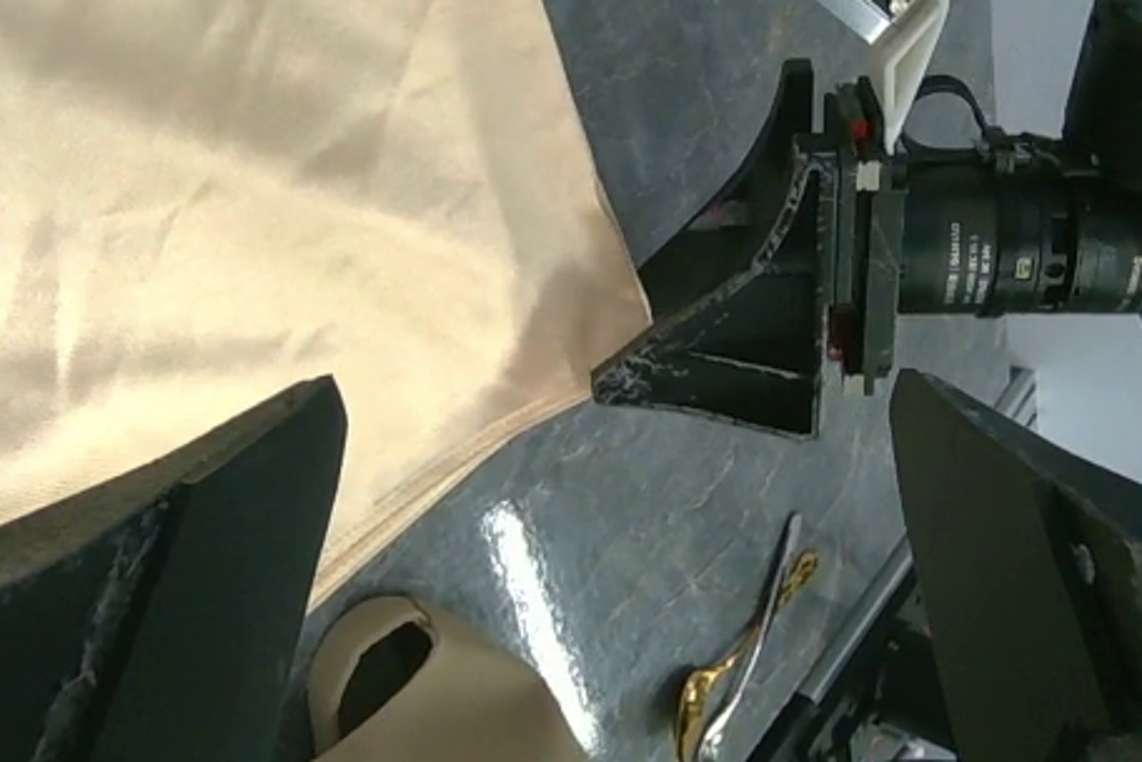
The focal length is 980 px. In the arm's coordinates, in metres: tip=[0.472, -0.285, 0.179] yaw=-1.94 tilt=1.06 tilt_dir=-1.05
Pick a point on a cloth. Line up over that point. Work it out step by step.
Cloth: pixel (196, 116)
Going straight down, the gripper lands at: (147, 286)
Offset right in the image ≈ 0.016 m
Offset up in the image ≈ 0.045 m
Image right, in the arm's axes = (cos(yaw), sin(yaw)) = (cos(-1.94), sin(-1.94)) = (-0.361, -0.933)
Image up, in the arm's axes = (-sin(yaw), cos(yaw)) = (0.933, -0.361)
Move = offset right × image right + offset up × image up = 0.016 × (-0.361, -0.933) + 0.045 × (0.933, -0.361) = (0.036, -0.031) m
New position = tip + move = (0.472, -0.285) + (0.036, -0.031) = (0.508, -0.316) m
Distance to move = √(0.036² + (-0.031)²) = 0.048 m
Lined up already (within 0.02 m)? 0.048 ≥ 0.02, so no
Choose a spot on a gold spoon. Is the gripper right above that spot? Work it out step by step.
Gold spoon: pixel (702, 680)
Going straight down, the gripper lands at: (147, 286)
Offset right in the image ≈ 0.260 m
Offset up in the image ≈ -0.230 m
Image right, in the arm's axes = (cos(yaw), sin(yaw)) = (cos(-1.94), sin(-1.94)) = (-0.361, -0.933)
Image up, in the arm's axes = (-sin(yaw), cos(yaw)) = (0.933, -0.361)
Move = offset right × image right + offset up × image up = 0.260 × (-0.361, -0.933) + (-0.230) × (0.933, -0.361) = (-0.308, -0.160) m
New position = tip + move = (0.472, -0.285) + (-0.308, -0.160) = (0.164, -0.445) m
Distance to move = √((-0.308)² + (-0.160)²) = 0.347 m
Lined up (within 0.02 m)? 0.347 ≥ 0.02, so no
